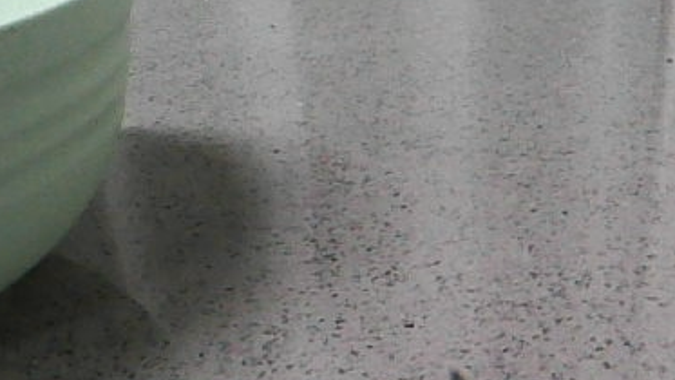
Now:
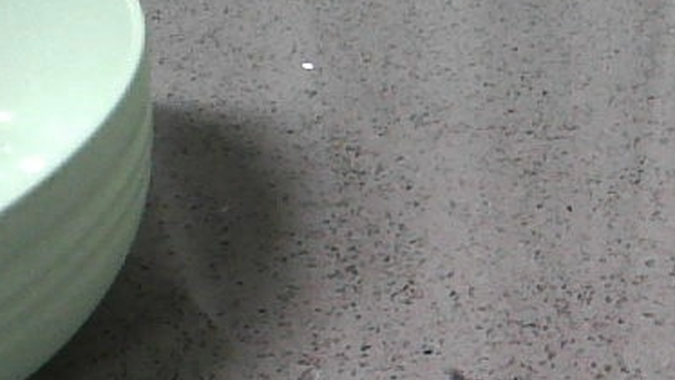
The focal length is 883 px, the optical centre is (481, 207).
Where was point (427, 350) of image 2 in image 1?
[409, 324]
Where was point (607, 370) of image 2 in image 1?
[607, 343]
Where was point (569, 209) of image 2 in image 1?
[564, 213]
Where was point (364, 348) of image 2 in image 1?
[339, 321]
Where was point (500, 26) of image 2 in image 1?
[495, 79]
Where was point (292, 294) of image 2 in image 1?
[264, 276]
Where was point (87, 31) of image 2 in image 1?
hidden
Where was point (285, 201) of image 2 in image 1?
[264, 203]
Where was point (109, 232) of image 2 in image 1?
[68, 142]
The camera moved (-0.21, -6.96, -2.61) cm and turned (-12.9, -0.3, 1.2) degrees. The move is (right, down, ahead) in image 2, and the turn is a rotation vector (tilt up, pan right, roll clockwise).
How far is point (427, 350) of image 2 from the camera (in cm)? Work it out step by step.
Match in image 1: (409, 324)
Lens distortion: small
With the camera's turn undone = (409, 324) rotated by (12.9, 0.3, -1.2) degrees = (414, 126)
Shift in y = 126 - 350 = -224 px
Pixels from centre = 126 - 207 = -81 px
Depth = (focal length * move down - pixels from centre * move ahead) / shift = (883 * (-6.96) - (-81) * (-2.61)) / (-224) = (-6145.68 - 211.41) / (-224) = -6357.09 / (-224) = 28.4 cm
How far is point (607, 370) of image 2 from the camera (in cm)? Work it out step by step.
Match in image 1: (607, 343)
Lens distortion: small
With the camera's turn undone = (607, 343) rotated by (12.9, 0.3, -1.2) degrees = (611, 140)
Shift in y = 140 - 370 = -230 px
Pixels from centre = 140 - 207 = -67 px
Depth = (focal length * move down - pixels from centre * move ahead) / shift = (883 * (-6.96) - (-67) * (-2.61)) / (-230) = (-6145.68 - 174.87) / (-230) = -6320.55 / (-230) = 27.5 cm
